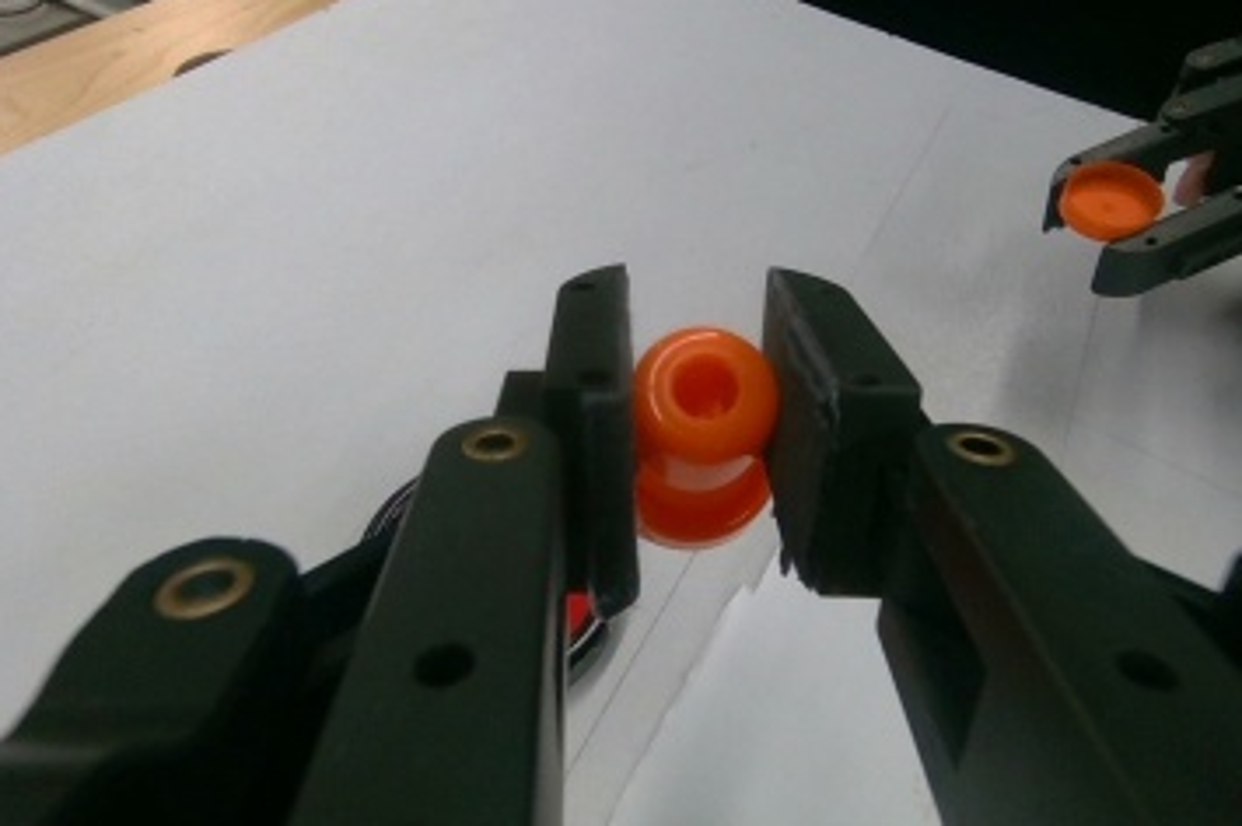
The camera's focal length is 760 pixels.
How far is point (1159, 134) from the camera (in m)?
0.24
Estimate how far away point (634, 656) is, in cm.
19.6
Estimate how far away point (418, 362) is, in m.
0.25
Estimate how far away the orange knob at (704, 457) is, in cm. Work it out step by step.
True size ~ 2.9 cm
Edges: (704, 330), (704, 547)
Size in the image = 547 - 330 = 217 px
Depth = focal length * true size / size in the image = 760 * 2.9 / 217 = 10.2 cm
